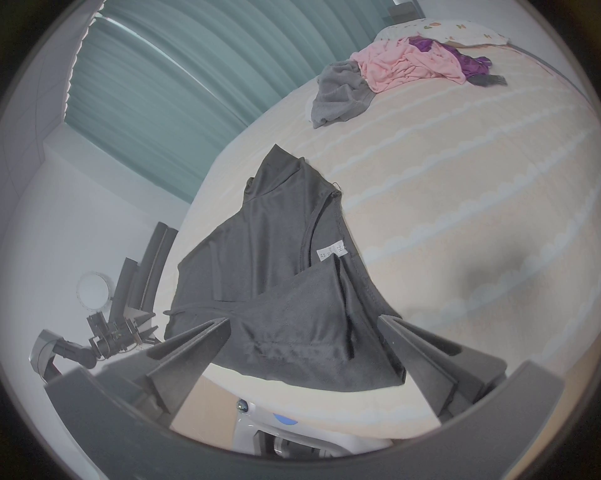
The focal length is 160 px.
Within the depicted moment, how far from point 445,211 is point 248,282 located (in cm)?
27.6

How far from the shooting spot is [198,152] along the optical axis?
1.553 m

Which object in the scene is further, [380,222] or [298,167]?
[298,167]

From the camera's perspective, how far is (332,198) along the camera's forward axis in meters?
0.216

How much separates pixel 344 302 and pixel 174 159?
2424 mm

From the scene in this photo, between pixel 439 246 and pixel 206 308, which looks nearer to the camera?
pixel 439 246

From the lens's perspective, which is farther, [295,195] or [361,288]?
[295,195]

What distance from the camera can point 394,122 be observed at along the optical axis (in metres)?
0.212

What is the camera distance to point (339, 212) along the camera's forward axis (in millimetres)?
203

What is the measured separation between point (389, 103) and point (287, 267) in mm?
371

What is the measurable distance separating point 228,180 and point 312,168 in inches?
18.40

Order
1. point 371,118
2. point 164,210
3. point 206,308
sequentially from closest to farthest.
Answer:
point 371,118, point 206,308, point 164,210

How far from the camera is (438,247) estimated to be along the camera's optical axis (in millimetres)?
122

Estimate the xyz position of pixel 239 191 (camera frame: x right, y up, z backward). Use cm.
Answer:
(-18.1, 14.3, -45.3)

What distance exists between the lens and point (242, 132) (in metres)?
1.096

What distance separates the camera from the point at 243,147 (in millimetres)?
747

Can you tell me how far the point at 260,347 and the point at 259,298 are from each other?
63mm

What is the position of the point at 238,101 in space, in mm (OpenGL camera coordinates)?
(-553, 1241, -1114)

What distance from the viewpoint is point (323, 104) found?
30.8cm

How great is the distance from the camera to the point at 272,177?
33.6 cm

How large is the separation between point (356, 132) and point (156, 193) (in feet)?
9.530

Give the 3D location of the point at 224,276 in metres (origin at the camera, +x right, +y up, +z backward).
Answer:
(-0.151, -0.073, -0.302)

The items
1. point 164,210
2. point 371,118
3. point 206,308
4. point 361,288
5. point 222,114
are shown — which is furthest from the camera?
point 164,210
